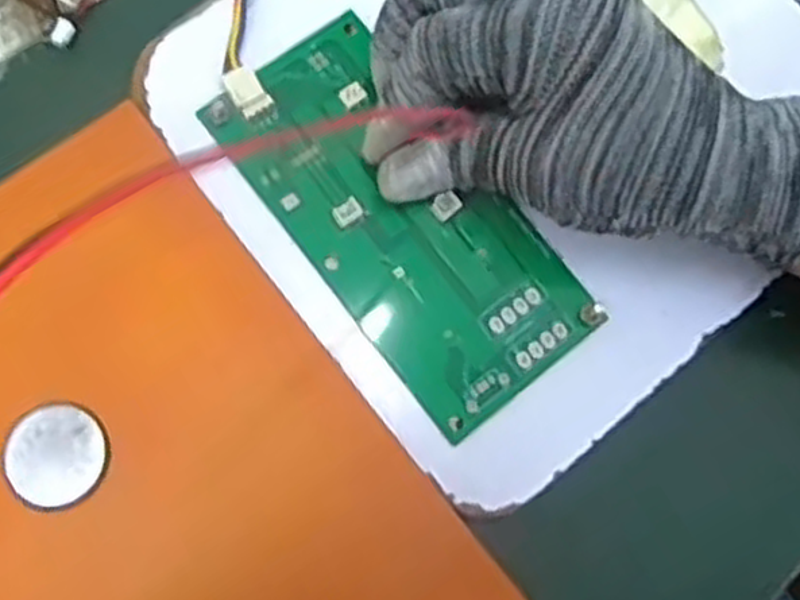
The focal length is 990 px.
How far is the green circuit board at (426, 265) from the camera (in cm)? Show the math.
Opposite edges: (278, 57), (536, 381)
Actual size ~ 13.4 cm
Size in pixels = sqrt((536 - 278)**2 + (381 - 57)**2) = 414 px
Depth = focal length * actual size / size in pixels = 990 * 13.4 / 414 = 32.0 cm
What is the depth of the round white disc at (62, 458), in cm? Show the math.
Opposite edges: (0, 458), (110, 458)
Actual size ~ 3.2 cm
Size in pixels = 110 - 0 = 110 px
Depth = focal length * actual size / size in pixels = 990 * 3.2 / 110 = 28.8 cm
